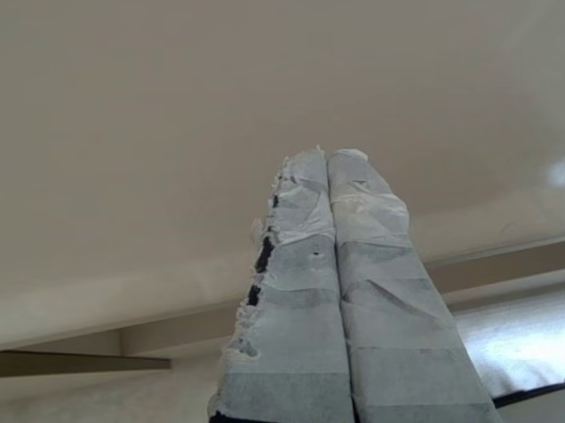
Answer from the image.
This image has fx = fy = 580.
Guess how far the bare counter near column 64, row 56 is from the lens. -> ~20 cm
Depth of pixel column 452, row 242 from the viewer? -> ~19 cm
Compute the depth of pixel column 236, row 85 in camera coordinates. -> ~20 cm
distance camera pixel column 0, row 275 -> ~18 cm
